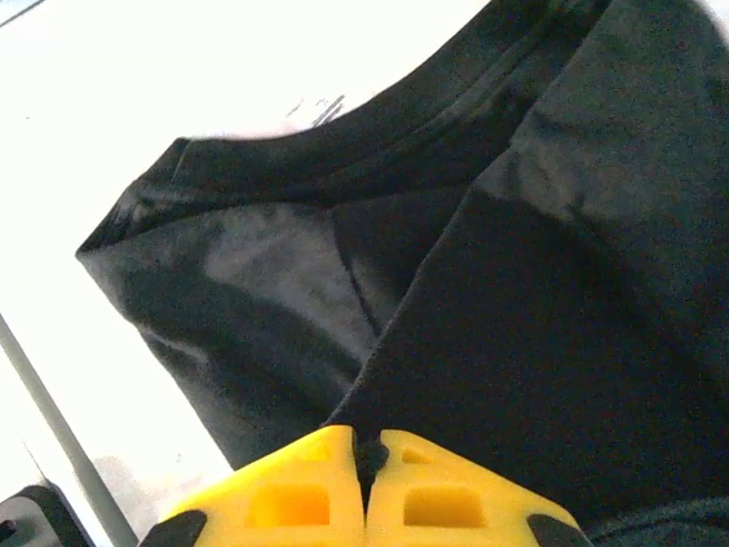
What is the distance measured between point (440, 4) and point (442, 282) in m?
0.117

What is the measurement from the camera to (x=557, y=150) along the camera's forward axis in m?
0.188

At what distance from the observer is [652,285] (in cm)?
18.6

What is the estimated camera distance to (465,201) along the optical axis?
0.187 m

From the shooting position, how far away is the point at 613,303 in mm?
188

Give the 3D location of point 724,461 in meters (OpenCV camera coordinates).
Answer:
(0.127, 0.066, 0.177)

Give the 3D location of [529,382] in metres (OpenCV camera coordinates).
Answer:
(0.054, 0.035, 0.165)

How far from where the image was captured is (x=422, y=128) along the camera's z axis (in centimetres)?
19.5

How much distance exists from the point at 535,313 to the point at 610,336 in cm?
3.1

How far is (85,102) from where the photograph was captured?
0.204 metres

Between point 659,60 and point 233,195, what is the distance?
16.9 cm

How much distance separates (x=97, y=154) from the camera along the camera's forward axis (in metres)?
0.203

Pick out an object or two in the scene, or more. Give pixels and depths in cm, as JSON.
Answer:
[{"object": "ribbed collar", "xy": [384, 127], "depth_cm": 19.5}]

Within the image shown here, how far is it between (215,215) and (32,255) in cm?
8.3

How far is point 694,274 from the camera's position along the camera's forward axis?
0.187 m
